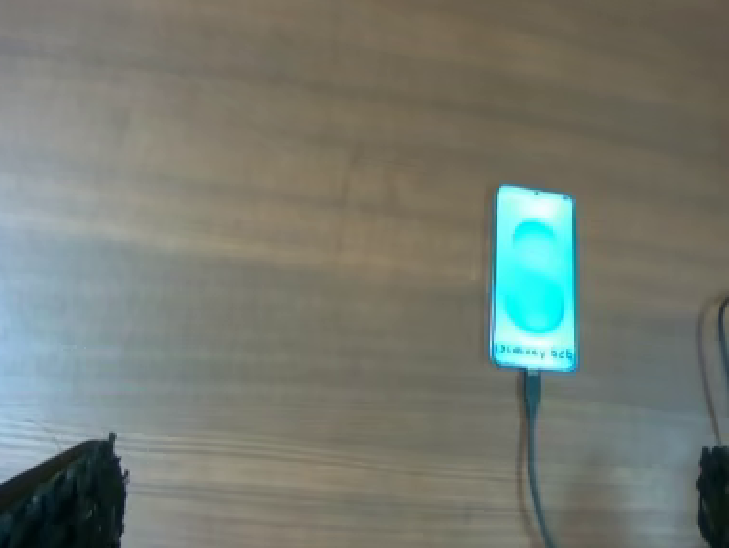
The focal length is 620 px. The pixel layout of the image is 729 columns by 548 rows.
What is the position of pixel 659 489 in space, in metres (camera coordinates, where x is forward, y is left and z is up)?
(0.460, -0.227, -0.166)

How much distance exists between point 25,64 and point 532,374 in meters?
0.435

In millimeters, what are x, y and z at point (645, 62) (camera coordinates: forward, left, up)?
(572, -273, 206)

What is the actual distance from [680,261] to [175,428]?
16.73 inches

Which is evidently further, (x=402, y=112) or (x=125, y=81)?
(x=402, y=112)

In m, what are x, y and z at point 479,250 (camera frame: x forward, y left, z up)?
(0.486, -0.092, 0.019)

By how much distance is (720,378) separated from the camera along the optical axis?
495 mm

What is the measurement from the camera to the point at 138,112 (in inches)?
18.45

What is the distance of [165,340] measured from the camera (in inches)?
16.85

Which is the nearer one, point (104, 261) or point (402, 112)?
point (104, 261)

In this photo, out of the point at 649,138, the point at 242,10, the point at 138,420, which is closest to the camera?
the point at 138,420

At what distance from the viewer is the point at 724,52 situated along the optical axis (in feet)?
1.955

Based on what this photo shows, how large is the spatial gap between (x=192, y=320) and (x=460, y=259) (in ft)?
0.661

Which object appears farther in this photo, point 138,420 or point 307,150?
point 307,150

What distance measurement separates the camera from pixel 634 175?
0.533 m

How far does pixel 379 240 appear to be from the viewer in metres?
0.474

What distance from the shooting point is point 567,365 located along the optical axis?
0.468 metres

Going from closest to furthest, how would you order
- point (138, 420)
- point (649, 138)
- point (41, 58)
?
point (138, 420) < point (41, 58) < point (649, 138)

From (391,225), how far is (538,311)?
133 mm

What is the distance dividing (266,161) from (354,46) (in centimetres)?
13.0

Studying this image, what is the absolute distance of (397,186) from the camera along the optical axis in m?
0.488

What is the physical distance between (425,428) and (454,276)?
0.116 m

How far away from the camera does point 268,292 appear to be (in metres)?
0.449
